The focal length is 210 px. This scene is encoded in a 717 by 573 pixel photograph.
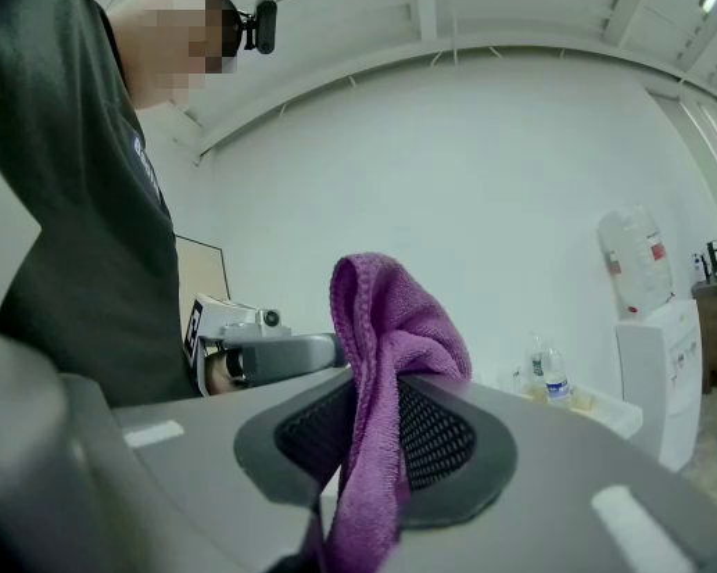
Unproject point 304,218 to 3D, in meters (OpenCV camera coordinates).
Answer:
(-0.302, -0.368, 1.110)

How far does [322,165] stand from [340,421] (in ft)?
4.236

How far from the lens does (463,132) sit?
85.6 cm

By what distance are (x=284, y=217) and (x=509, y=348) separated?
1.307 meters

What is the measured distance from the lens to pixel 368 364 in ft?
0.302

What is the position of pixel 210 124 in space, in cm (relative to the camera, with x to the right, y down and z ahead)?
(-129.8, -131.2, 129.8)

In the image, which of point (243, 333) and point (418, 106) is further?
point (418, 106)

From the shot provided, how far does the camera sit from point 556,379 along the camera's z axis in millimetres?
395

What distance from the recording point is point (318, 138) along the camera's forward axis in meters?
1.151

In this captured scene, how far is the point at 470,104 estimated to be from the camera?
849mm

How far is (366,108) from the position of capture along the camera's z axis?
42.00 inches

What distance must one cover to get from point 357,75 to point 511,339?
1.944 m

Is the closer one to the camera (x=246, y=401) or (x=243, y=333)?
(x=246, y=401)

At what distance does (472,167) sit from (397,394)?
1.104 meters

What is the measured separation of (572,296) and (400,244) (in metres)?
0.808

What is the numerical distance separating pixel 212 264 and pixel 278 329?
1.267 metres

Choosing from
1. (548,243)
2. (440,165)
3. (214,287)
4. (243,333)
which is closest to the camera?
(243,333)

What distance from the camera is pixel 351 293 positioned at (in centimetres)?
9.9

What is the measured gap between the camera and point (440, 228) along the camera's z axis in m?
0.864

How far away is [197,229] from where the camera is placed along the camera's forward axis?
1.394 metres

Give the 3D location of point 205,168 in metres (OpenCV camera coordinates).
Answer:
(-1.341, -0.968, 1.461)

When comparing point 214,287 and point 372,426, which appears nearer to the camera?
point 372,426

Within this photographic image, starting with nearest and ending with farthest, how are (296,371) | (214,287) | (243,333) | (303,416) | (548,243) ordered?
(303,416), (296,371), (243,333), (548,243), (214,287)
